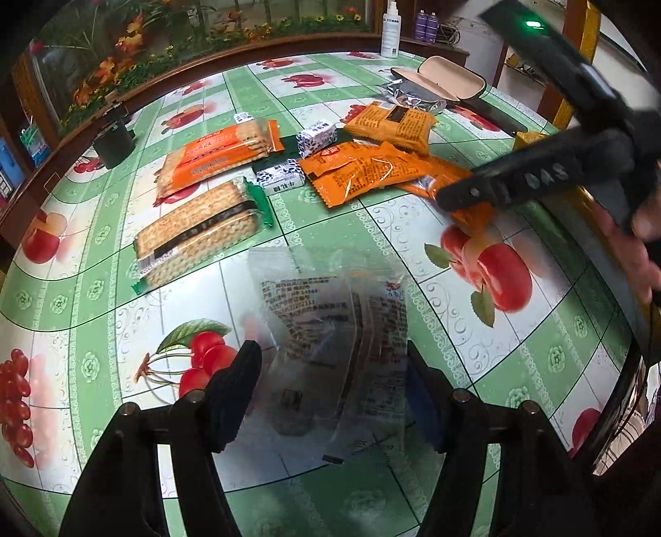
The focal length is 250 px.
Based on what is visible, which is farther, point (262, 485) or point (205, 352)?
point (205, 352)

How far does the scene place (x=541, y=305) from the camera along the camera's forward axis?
5.34 inches

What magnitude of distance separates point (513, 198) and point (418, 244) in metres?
0.073

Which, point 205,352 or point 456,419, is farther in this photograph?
point 205,352

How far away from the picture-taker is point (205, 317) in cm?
13.8

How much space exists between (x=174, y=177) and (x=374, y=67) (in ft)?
1.525

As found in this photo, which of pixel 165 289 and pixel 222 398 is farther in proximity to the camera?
pixel 165 289

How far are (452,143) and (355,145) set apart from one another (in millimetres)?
135

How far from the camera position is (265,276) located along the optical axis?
15.1cm

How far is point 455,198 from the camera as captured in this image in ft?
0.480

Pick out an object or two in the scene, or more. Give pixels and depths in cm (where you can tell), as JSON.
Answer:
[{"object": "open glasses case", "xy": [446, 77]}, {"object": "silver pouch", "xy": [413, 93], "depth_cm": 25.1}, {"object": "clear printed snack bag", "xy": [331, 322]}]

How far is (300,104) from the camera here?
27.2cm

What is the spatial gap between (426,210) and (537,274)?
10.5 cm

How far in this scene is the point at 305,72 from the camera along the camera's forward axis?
36.1 cm

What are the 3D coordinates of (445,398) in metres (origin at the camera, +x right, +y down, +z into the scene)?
(0.039, 0.040, 0.071)

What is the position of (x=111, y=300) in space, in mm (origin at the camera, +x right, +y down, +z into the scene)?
(-168, 18, 143)

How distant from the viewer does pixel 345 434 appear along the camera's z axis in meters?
0.107

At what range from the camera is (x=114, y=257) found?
0.534 ft
